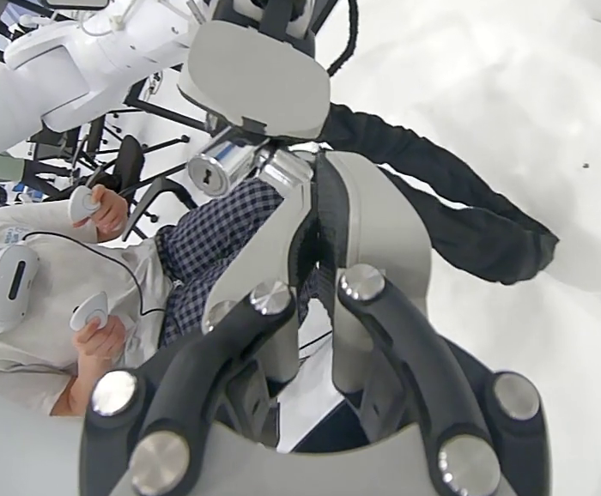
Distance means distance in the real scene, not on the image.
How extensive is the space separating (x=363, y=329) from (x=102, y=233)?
1013mm

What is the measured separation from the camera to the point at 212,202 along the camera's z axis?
946 millimetres

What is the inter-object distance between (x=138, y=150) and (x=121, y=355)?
157.7 cm

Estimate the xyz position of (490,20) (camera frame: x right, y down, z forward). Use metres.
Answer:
(0.198, -0.238, 0.386)

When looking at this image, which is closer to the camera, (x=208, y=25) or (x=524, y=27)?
(x=208, y=25)

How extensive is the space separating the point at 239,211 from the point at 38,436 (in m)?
0.575

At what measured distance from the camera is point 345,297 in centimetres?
8.1

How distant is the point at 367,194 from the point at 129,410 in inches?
2.63

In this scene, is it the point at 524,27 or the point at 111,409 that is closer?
the point at 111,409

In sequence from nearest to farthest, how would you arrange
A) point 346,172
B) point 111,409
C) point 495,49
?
point 111,409 → point 346,172 → point 495,49

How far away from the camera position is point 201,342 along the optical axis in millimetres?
78

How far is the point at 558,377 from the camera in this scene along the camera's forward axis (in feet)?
1.018

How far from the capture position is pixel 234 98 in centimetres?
14.9

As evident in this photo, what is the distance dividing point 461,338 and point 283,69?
1.015ft

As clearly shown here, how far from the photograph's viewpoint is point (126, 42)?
36.6 centimetres

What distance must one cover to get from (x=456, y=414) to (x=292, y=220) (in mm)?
63

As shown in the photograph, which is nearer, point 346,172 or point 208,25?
point 346,172

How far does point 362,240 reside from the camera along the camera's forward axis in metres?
0.099

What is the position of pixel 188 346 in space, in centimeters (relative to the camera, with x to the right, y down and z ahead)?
(-2.1, 1.8, 7.9)

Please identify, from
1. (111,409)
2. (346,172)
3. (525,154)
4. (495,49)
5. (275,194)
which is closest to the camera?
(111,409)

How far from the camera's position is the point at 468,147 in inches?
15.52

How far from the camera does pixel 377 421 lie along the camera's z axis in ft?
0.298

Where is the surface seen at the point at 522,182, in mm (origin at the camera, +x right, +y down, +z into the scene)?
(195, -56, 347)
